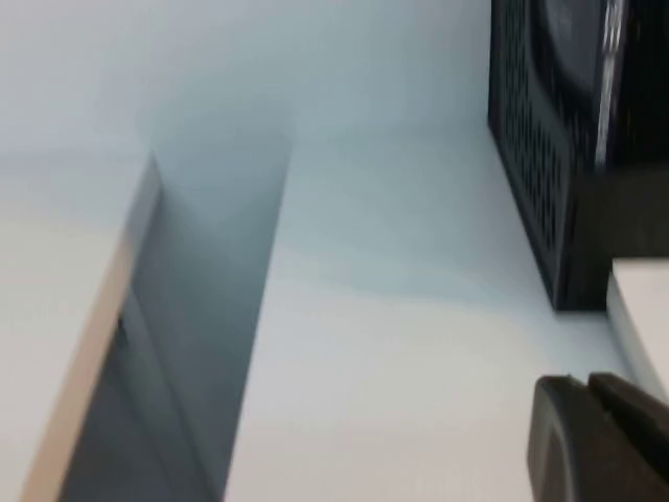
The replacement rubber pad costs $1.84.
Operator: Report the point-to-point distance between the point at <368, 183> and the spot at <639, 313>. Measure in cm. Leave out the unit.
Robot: 24.2
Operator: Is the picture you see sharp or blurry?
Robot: Rather blurry
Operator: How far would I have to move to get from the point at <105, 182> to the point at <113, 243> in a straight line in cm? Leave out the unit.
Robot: 10.7
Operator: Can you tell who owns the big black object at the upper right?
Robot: No, I can't tell who owns it from this photo.
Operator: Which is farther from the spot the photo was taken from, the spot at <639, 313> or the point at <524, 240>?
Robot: point at <524, 240>
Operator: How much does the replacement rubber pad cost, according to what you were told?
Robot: The replacement rubber pad costs $1.84.
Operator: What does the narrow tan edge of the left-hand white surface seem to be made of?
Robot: Wood or something wood-like
